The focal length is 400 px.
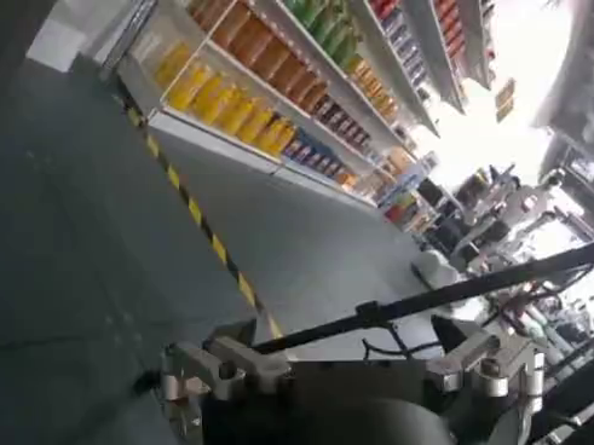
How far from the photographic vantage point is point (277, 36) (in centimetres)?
175.5

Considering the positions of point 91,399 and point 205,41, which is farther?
point 205,41

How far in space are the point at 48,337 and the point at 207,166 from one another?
1.245 meters

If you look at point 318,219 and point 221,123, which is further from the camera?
point 318,219

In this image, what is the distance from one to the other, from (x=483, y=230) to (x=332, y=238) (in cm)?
165.6

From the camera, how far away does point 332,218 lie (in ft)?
9.683

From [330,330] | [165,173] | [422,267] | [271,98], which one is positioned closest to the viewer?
[330,330]

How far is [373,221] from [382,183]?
0.413 metres

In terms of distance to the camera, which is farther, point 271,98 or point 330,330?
point 271,98

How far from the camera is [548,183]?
3.067 meters

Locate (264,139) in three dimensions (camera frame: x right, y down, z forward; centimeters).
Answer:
(-17.1, -44.5, 219.1)

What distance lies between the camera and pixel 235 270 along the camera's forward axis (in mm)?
1354

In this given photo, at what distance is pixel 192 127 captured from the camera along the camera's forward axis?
1835mm

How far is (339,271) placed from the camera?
2.158 m

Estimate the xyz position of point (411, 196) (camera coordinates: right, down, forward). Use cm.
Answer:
(136.8, -30.7, 467.3)

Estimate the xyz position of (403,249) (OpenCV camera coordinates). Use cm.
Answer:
(113.1, 28.9, 417.0)

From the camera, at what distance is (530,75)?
14.939ft

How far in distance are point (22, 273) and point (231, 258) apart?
694 millimetres

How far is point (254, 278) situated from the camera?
1408 mm

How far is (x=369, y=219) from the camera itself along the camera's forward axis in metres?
4.077

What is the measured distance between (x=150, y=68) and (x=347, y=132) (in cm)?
143.4

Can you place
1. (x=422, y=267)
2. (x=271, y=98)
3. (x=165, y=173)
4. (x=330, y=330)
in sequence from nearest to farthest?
(x=330, y=330) → (x=165, y=173) → (x=271, y=98) → (x=422, y=267)

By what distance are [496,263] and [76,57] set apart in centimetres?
353.8
